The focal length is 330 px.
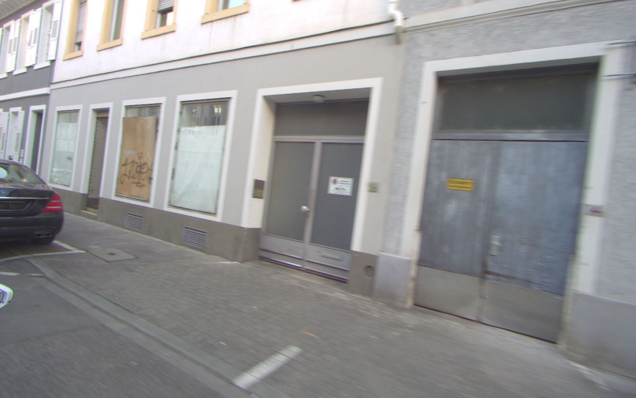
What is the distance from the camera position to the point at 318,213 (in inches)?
238

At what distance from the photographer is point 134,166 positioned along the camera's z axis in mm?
8624

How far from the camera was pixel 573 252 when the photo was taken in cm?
396

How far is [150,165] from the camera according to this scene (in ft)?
27.1

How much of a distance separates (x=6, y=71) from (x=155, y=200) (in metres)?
12.9

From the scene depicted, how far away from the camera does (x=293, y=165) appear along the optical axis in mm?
6464

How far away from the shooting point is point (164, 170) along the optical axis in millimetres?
7920

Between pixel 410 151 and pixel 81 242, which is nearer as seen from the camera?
pixel 410 151

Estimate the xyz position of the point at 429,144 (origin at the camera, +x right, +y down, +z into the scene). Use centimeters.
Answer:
(164, -91, 487)

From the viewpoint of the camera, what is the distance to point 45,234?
5.38 metres

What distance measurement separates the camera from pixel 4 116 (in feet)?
46.4

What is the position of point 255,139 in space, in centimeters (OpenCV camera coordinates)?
(-126, -130, 642)

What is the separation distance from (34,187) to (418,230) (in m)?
6.28

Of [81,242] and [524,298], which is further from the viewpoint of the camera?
[81,242]

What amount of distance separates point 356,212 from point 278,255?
6.09 feet

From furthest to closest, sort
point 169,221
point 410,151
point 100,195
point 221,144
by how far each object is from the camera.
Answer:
point 100,195 > point 169,221 > point 221,144 > point 410,151

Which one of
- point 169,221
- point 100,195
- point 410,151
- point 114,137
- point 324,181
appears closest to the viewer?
point 410,151

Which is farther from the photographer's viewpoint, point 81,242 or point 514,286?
point 81,242

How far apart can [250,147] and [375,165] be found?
106 inches

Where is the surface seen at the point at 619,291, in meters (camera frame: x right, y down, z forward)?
(3.27, 0.88, 3.57)

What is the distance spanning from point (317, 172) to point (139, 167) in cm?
525

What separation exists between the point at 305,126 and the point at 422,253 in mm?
3174

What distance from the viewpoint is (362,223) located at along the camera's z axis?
5.15m
